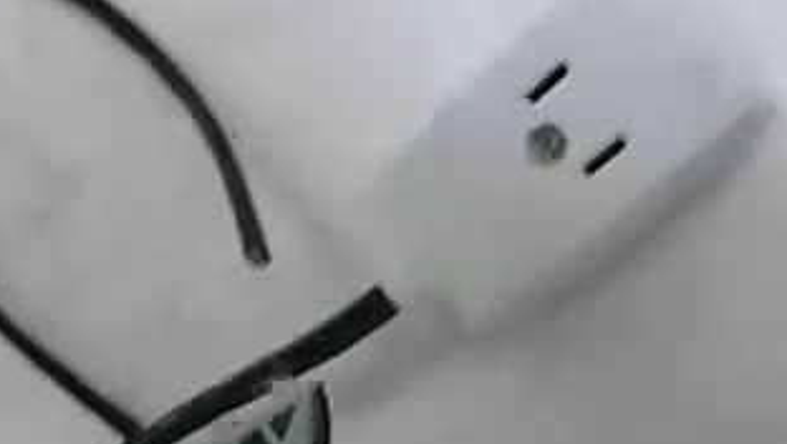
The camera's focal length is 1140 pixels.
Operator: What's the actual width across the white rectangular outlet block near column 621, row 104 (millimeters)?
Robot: Approx. 30 mm.
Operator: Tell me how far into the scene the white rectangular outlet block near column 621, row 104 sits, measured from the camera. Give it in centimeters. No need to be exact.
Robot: Approx. 15 cm.
